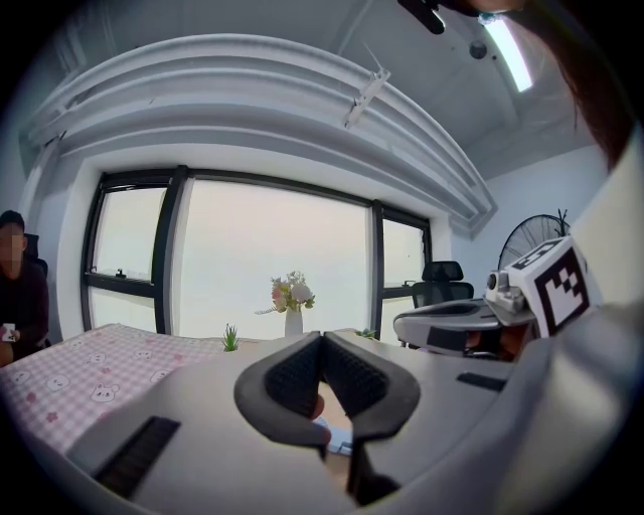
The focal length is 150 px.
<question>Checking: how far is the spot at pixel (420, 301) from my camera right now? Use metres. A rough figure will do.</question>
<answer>1.13 metres</answer>
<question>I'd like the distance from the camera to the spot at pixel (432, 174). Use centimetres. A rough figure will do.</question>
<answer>117 centimetres</answer>
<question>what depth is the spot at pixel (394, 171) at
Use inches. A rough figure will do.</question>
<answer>47 inches</answer>
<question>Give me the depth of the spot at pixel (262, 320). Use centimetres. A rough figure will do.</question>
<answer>102 centimetres</answer>
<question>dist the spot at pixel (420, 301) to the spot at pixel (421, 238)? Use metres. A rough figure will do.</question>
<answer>0.92 metres</answer>
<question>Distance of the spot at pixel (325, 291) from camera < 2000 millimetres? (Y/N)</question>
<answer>Y</answer>
